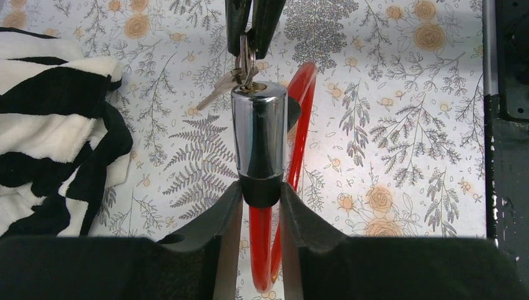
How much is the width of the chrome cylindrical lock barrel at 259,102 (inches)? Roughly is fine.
1

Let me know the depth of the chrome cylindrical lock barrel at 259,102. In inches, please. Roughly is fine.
4

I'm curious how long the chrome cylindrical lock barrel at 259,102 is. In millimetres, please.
60

